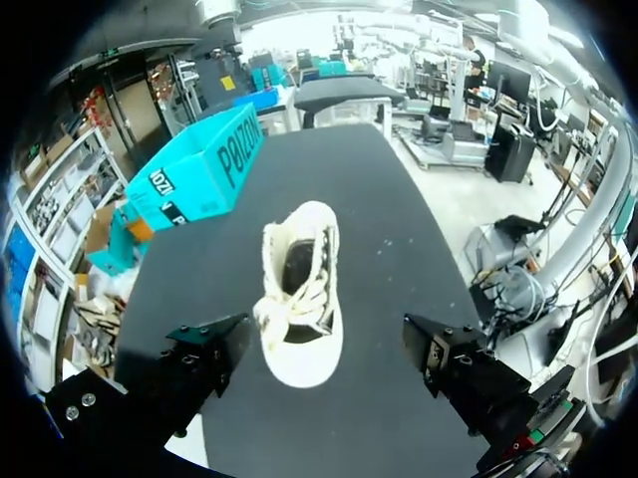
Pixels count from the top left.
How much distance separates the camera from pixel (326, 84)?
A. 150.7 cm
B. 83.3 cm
A
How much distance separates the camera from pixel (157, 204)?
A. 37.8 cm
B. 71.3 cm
A
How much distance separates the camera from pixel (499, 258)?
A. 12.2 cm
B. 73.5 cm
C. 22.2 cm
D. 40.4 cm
B
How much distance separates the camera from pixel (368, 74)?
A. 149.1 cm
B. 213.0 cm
B
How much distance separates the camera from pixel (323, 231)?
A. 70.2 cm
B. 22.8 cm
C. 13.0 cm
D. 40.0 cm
B
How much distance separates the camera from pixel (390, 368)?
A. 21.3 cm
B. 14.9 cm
A
